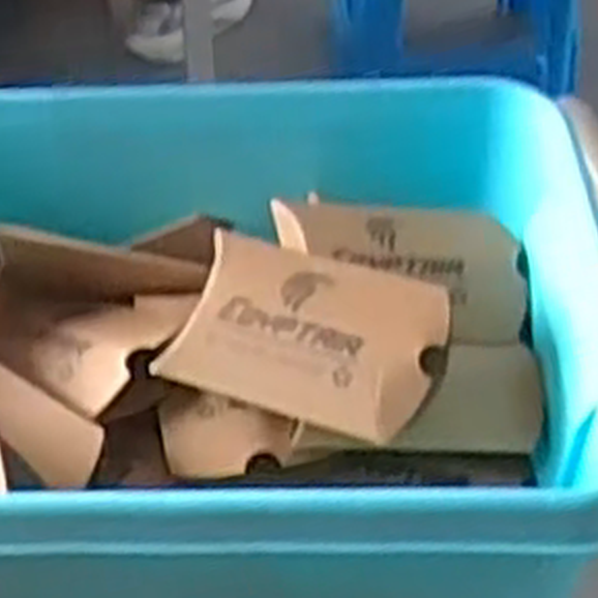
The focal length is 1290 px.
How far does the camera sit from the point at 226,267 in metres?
0.426

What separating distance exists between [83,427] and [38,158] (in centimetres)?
13.5

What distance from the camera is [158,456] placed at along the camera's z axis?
42.1 cm

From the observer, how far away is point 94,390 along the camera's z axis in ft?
1.383

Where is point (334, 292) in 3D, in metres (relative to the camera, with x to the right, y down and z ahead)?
(0.011, -0.002, 0.418)

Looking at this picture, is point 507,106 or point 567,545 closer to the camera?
point 567,545

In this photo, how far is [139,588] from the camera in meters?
0.457

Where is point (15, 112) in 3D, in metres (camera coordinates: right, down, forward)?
(-0.108, -0.071, 0.487)

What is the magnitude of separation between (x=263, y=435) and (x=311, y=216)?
0.291ft

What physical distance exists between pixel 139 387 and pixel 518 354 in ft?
0.424

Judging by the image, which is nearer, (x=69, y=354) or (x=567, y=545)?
(x=567, y=545)

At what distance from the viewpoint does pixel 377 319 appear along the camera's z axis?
409mm

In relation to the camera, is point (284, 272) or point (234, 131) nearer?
point (284, 272)

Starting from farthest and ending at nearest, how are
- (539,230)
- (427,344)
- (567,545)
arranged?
(539,230)
(427,344)
(567,545)

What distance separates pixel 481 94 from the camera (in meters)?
0.474

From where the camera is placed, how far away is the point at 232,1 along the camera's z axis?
2.160 meters

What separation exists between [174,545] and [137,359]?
7.4cm

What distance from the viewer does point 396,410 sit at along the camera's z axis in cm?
39.6

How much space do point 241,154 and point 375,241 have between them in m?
0.075

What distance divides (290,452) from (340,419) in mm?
20

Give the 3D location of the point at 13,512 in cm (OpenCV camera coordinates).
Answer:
(-8.1, 6.1, 36.3)

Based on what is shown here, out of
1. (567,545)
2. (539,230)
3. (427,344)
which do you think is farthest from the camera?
(539,230)

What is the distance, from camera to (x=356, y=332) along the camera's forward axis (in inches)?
16.01
